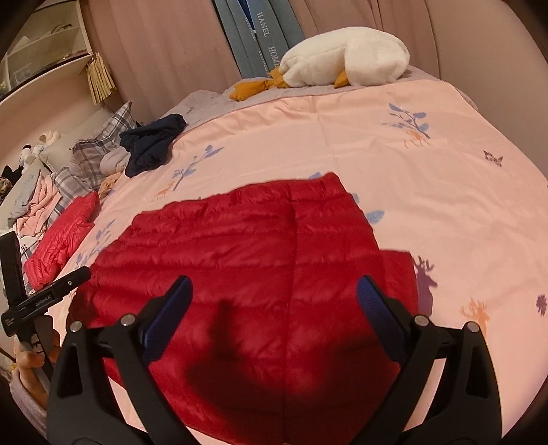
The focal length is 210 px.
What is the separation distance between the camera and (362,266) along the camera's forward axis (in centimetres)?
14.1

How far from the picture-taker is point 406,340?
0.06 m

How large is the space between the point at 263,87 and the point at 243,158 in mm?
582

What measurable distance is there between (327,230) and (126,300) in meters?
0.20

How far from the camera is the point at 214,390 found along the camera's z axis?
0.316 feet

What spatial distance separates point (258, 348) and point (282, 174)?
12.22 inches

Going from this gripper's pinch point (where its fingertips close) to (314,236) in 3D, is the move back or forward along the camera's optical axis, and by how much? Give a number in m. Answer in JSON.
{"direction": "forward", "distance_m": 0.042}

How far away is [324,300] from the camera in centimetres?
12.9

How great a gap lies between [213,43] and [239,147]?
1045mm

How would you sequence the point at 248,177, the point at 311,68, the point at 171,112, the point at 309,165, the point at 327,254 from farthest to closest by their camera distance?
the point at 171,112, the point at 311,68, the point at 248,177, the point at 309,165, the point at 327,254

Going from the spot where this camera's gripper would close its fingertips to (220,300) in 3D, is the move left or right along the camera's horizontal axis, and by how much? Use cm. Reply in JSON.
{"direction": "left", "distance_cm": 4.0}

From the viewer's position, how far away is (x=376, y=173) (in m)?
0.30

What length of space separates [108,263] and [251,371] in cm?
24.7

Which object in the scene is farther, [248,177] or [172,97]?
[172,97]

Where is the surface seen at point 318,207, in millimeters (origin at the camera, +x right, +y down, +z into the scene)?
(45, -11, 211)

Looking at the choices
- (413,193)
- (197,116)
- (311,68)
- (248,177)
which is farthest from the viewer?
(197,116)

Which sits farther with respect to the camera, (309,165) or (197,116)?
(197,116)

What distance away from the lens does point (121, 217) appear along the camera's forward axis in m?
0.51

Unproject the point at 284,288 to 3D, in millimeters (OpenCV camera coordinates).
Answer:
(7, 48, 139)

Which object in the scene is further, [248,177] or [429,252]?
[248,177]

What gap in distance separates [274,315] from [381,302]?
0.230ft

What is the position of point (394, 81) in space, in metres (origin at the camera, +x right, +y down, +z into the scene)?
(0.379, -0.430, 0.482)

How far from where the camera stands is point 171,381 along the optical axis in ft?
0.33

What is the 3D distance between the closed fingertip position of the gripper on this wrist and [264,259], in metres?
0.03

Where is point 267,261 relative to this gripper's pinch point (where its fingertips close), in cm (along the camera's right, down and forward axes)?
(-0.6, -0.4, 2.7)

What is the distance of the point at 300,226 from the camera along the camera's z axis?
18.4cm

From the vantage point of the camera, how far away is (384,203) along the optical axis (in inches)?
9.84
